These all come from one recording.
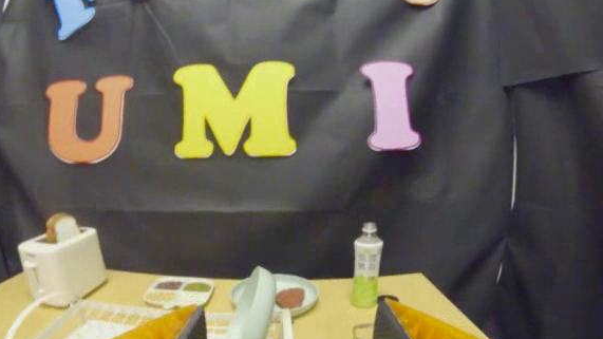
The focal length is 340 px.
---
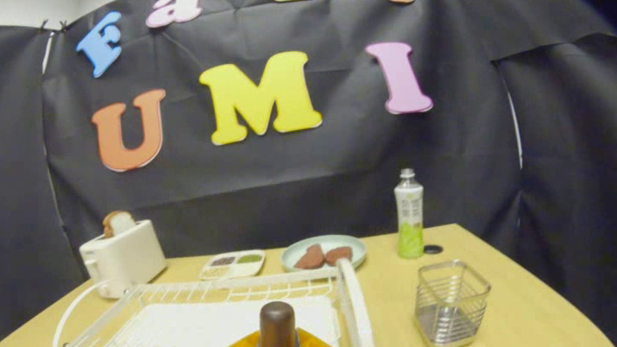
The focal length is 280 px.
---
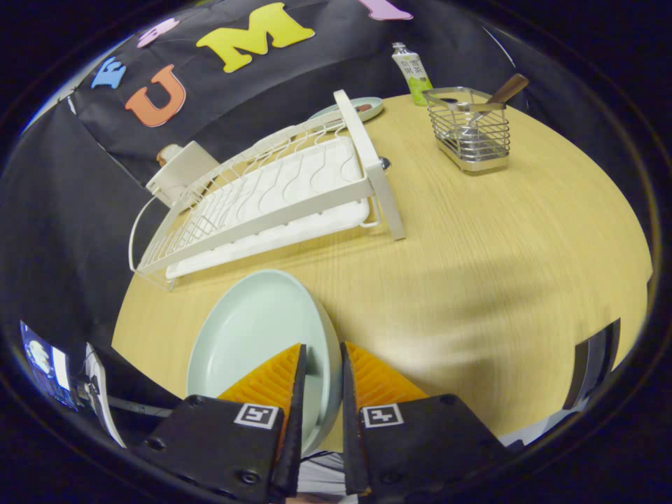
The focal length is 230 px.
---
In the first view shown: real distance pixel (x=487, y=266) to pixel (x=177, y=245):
101.1 cm.
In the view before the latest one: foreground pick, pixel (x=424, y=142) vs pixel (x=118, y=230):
Pixel (x=118, y=230).
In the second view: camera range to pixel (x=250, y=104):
85.7 cm.
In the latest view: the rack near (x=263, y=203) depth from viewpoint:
33.6 cm.
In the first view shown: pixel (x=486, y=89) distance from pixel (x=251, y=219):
89.0 cm.
